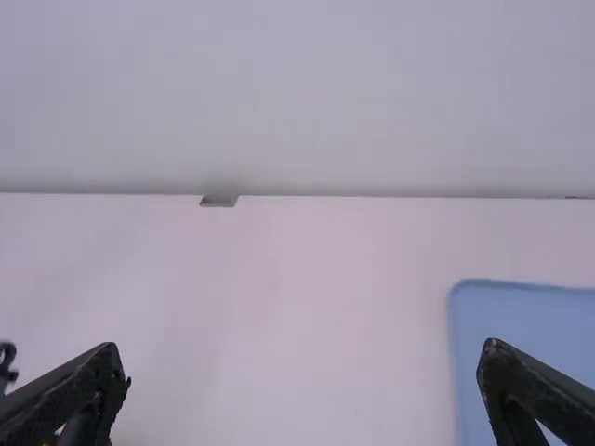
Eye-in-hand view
claw tip to the blue tray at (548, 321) distance (centimeters) ... 43.0
